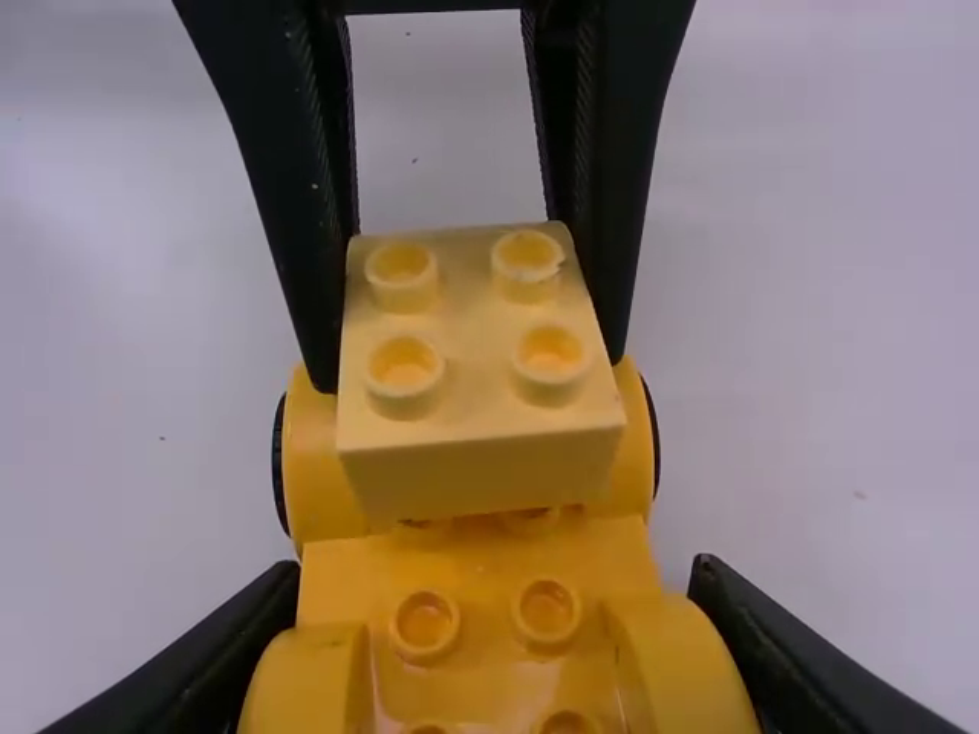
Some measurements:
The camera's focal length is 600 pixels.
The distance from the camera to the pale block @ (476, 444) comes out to 6.9 cm.
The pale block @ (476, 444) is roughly 3.3 cm across.
